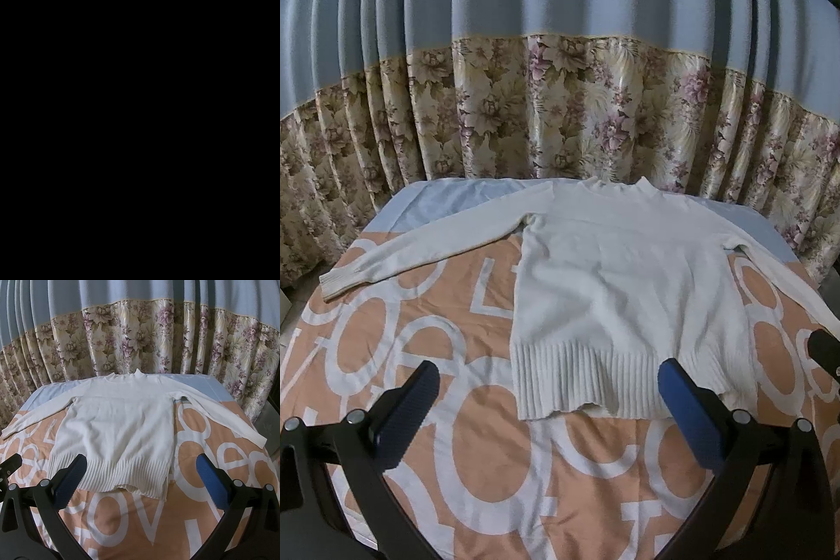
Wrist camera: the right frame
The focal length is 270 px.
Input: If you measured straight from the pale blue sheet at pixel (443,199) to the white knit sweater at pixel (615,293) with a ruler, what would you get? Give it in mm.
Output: The distance is about 435 mm.
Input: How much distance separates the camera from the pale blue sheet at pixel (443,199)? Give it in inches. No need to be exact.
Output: It's about 21 in away.
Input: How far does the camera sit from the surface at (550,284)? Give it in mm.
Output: The depth is 364 mm.
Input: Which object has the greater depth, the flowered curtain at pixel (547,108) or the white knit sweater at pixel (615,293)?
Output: the flowered curtain
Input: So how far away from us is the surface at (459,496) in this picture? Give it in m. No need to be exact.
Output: Around 0.17 m.
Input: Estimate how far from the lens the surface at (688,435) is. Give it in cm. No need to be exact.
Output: Somewhere near 8 cm.
